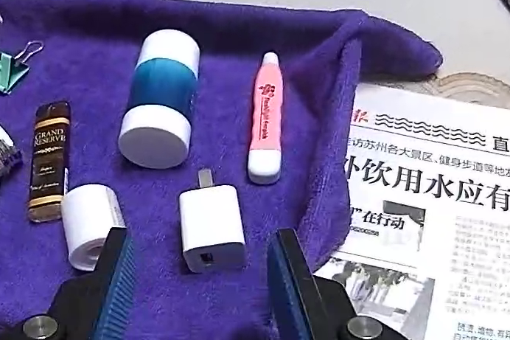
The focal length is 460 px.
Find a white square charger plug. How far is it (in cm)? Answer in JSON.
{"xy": [211, 229], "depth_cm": 18.4}
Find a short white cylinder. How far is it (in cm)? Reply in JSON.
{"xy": [93, 223], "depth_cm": 19.4}
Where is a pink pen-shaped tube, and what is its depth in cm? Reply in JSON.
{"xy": [270, 118], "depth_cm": 23.7}
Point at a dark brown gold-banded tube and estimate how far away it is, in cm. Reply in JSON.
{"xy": [49, 162], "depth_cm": 24.4}
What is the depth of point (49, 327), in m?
0.07
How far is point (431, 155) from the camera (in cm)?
22.3
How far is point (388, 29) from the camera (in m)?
0.23
